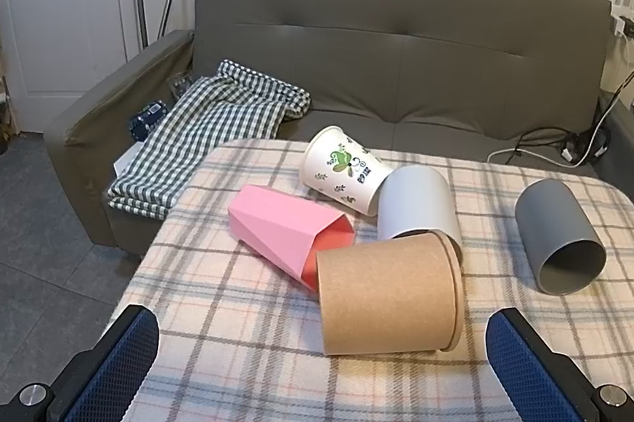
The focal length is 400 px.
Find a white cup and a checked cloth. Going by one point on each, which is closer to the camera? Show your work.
White cup: pixel (337, 165), depth ≈ 38.2 cm
Checked cloth: pixel (239, 101), depth ≈ 96.8 cm
Comparison: 38.2 < 96.8
Closer to the camera: white cup
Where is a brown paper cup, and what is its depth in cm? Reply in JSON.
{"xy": [388, 295], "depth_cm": 23.5}
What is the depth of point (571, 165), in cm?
89.8
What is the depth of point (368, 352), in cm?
25.5
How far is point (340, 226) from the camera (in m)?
0.314
